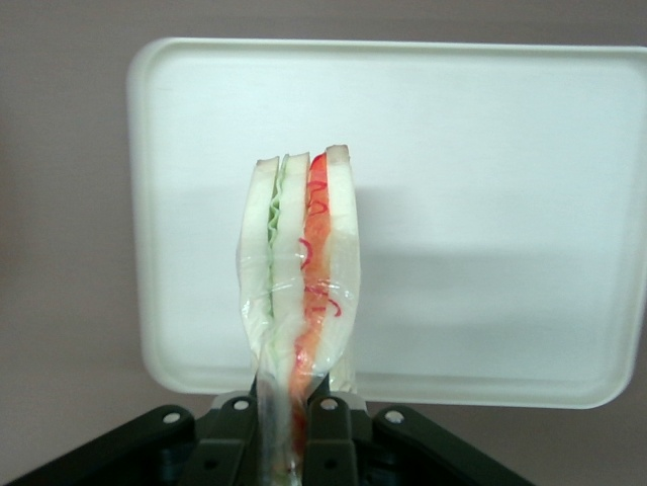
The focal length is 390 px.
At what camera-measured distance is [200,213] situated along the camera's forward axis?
30.0cm

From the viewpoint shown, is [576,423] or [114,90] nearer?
[114,90]

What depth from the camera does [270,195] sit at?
0.144 metres

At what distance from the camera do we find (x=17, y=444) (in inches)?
13.47

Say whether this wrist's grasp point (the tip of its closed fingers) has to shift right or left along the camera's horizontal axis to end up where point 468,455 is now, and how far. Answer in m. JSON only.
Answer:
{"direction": "right", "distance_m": 0.046}

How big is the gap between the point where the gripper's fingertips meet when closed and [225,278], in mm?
162

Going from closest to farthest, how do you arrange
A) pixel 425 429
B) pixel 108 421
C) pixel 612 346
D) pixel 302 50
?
pixel 425 429 → pixel 302 50 → pixel 612 346 → pixel 108 421

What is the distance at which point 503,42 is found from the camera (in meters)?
0.273

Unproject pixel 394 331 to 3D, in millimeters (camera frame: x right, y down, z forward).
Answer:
(54, 66, 311)

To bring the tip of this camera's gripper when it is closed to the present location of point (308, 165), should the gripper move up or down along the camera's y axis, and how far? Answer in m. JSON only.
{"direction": "up", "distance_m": 0.085}

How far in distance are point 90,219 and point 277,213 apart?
23.7cm

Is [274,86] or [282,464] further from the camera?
[274,86]

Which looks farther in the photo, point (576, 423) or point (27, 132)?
point (576, 423)

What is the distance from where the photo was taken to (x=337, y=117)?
0.935ft

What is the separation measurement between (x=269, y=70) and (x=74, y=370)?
29.1 centimetres

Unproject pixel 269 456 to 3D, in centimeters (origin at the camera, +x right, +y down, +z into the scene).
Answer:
(-1.6, 5.8, 10.9)

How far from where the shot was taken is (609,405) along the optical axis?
316 mm

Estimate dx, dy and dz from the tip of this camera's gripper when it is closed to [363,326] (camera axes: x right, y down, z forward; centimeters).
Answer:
(4.2, 0.9, 14.7)

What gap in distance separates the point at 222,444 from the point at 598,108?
12.69 inches

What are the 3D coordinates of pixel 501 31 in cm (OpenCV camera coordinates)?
(12.3, -15.1, 27.2)

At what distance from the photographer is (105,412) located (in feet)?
1.096

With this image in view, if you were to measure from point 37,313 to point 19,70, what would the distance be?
7.38 inches

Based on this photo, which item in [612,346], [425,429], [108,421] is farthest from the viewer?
[108,421]

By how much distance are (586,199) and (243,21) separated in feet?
0.926

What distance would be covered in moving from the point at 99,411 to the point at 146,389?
48 mm

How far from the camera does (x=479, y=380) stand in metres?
0.316

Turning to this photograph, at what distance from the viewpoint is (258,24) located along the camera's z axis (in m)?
0.277
